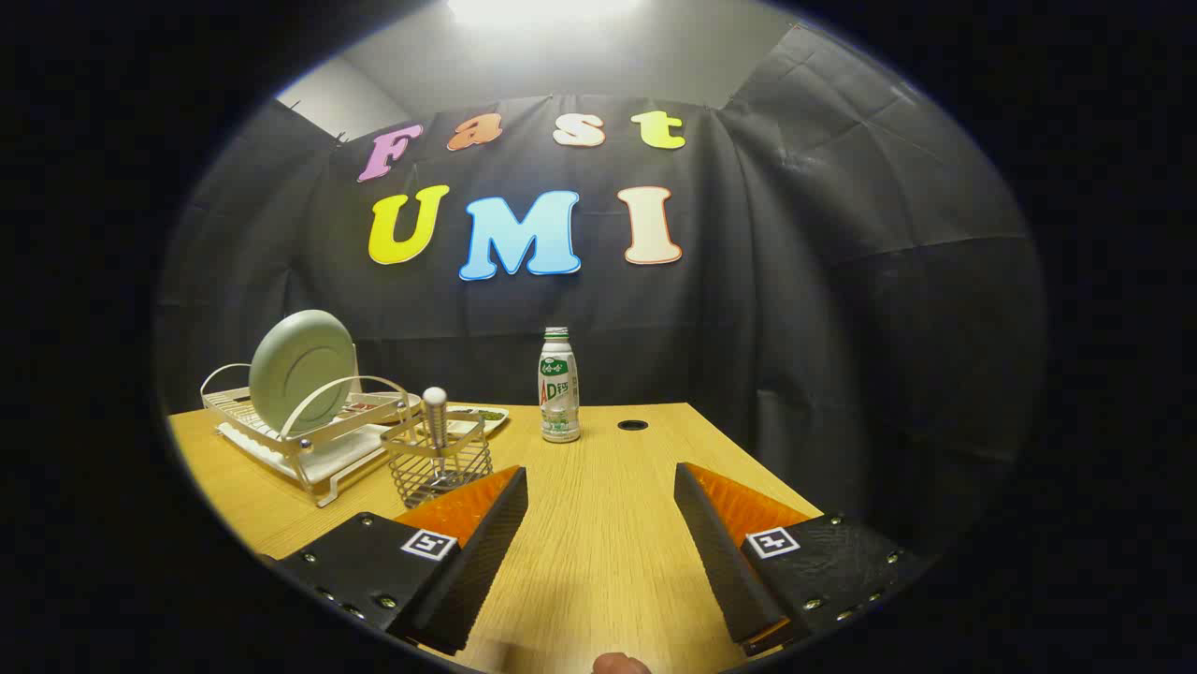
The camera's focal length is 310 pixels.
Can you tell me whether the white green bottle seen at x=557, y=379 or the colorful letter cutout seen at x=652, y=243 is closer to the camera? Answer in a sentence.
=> The nearer one is the white green bottle.
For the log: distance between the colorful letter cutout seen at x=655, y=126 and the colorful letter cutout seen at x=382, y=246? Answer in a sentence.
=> The distance is about 1.054 m.
